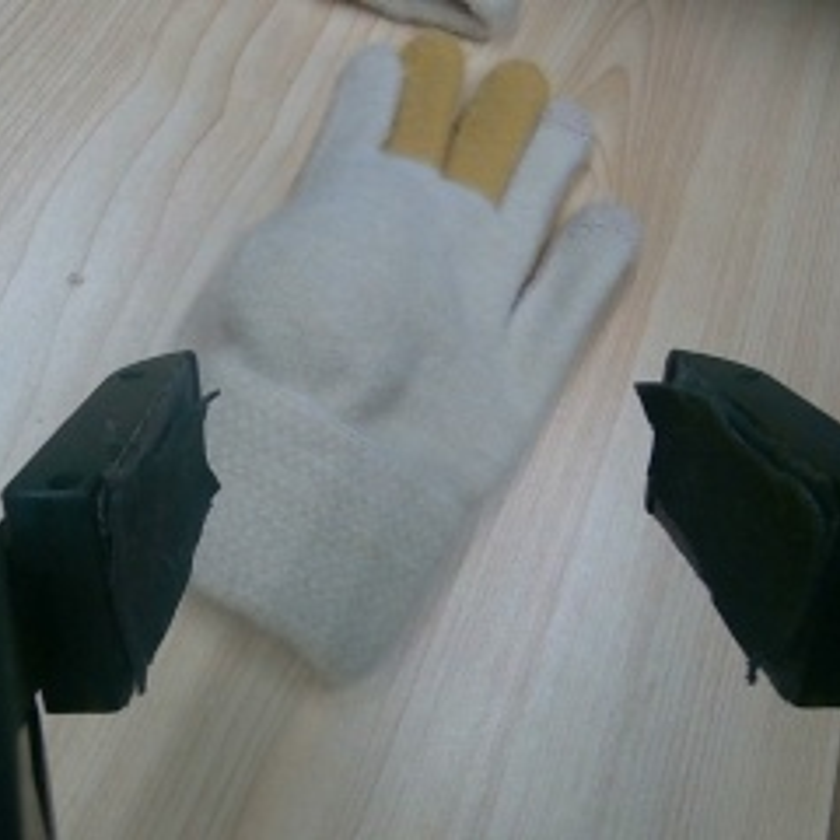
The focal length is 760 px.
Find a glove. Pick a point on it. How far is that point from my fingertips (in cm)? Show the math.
Where the fingertips would meet: at (415, 387), depth ≈ 10.8 cm
Glove: at (390, 323), depth ≈ 18.6 cm
Forward = object depth - fingertip depth = 18.6 - 10.8 = 7.8 cm
Right of the fingertips ≈ -0.3 cm
Down from the fingertips ≈ -1.9 cm
Distance = sqrt(forward^2 + right^2 + down^2) = sqrt(7.8^2 + (-0.3)^2 + (-1.9)^2) = 8.0 cm
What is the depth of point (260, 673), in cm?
17.6
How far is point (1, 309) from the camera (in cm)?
19.7
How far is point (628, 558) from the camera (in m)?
0.204
